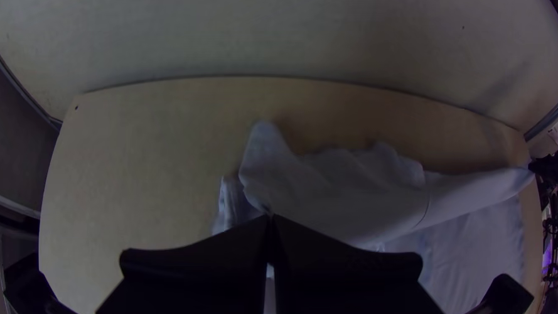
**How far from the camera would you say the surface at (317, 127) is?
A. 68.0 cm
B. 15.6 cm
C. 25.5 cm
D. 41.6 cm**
C. 25.5 cm

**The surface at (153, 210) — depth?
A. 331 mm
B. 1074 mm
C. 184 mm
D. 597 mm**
C. 184 mm

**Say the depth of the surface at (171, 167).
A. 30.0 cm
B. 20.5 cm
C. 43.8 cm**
B. 20.5 cm

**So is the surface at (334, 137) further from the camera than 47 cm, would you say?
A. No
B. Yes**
A. No

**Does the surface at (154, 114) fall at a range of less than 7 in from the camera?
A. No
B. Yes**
A. No

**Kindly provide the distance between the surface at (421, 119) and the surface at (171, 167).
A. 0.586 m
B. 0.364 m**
B. 0.364 m

